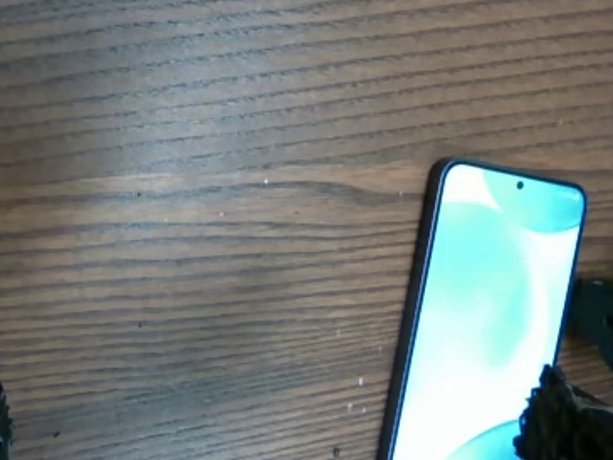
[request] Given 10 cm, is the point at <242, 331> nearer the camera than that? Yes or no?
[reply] no
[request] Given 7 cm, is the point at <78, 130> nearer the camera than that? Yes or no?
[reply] no
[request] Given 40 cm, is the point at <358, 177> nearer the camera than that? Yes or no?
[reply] yes
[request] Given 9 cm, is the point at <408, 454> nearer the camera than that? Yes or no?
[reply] no
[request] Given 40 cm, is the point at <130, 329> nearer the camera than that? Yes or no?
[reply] yes
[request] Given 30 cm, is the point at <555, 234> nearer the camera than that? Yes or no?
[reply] yes
